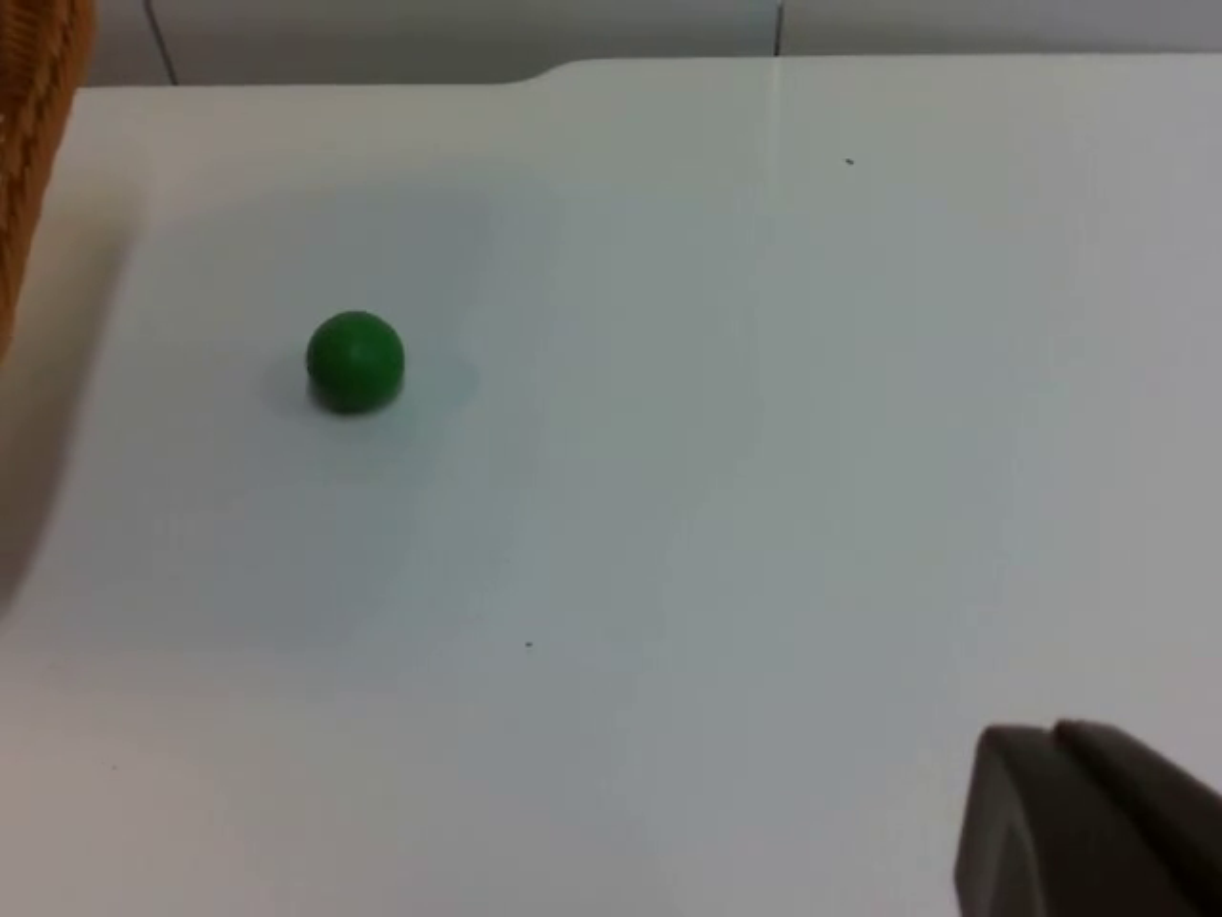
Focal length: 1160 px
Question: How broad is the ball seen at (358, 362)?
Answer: Something like 4cm.

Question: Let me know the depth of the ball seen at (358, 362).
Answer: Estimated at 52cm.

